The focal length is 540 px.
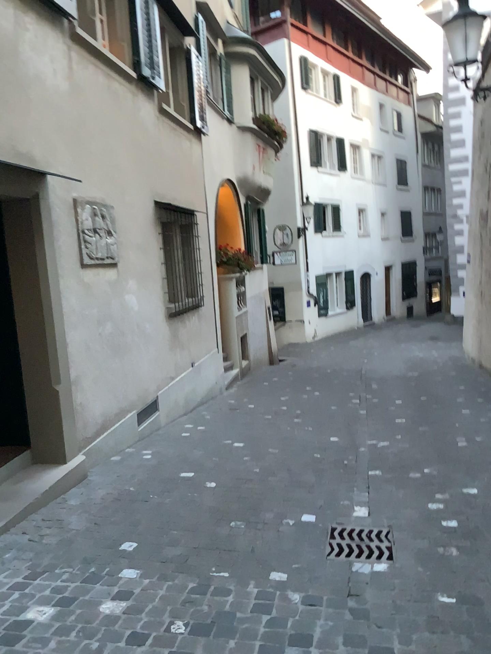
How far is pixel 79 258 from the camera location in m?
4.77

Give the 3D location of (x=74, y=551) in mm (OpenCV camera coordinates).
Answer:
(-963, 1314, 3061)

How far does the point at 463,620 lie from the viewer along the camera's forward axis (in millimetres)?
2273

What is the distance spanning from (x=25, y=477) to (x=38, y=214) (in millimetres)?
2031

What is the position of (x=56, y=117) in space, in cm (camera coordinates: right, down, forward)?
(-156, -168, 450)

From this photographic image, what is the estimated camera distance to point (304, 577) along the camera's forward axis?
2721mm

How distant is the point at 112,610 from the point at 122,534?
91 cm

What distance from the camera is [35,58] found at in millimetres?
4270

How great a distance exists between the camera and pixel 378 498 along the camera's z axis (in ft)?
12.7

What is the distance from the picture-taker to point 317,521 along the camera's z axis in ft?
11.5

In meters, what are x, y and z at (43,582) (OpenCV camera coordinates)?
(-1.00, 1.31, 2.70)

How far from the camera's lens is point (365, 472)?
14.5ft

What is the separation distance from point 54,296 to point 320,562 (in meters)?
2.81

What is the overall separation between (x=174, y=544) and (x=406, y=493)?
176cm

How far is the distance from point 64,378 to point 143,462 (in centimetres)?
108

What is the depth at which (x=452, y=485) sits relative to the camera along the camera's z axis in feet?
13.0

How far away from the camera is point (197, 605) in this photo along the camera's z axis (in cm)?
244
